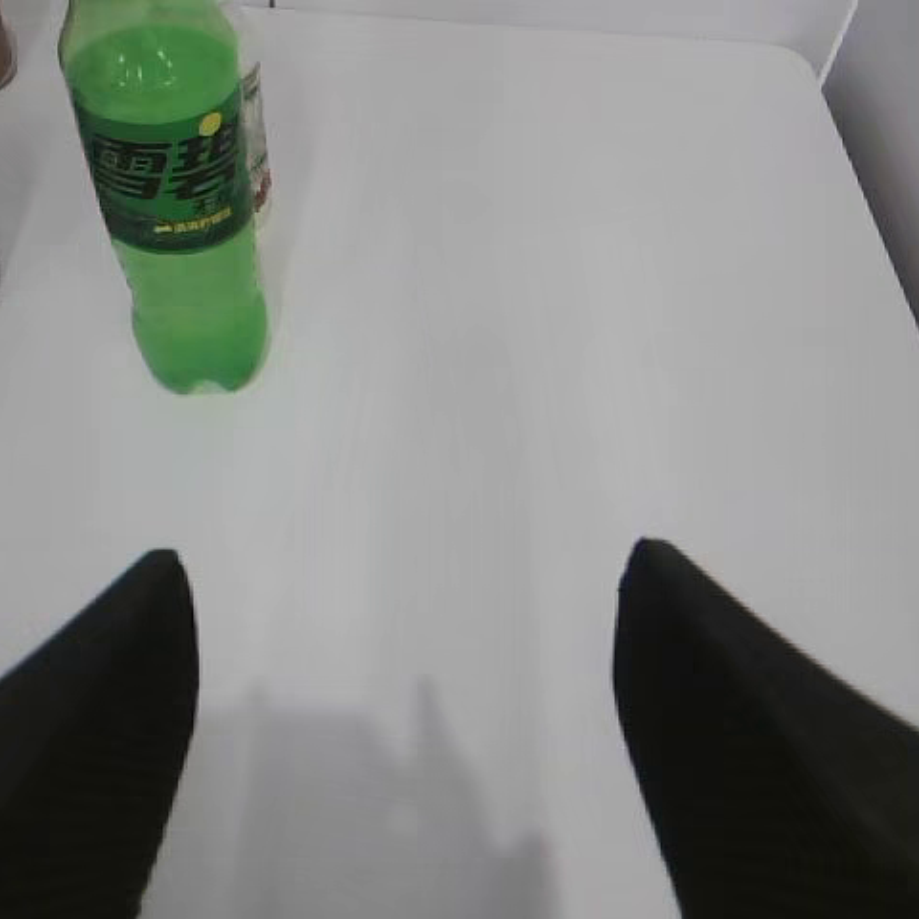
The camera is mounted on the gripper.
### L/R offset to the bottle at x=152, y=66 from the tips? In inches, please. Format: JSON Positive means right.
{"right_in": -2.8}

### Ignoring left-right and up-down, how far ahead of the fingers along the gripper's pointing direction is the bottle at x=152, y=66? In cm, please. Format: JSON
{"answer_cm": 19.3}

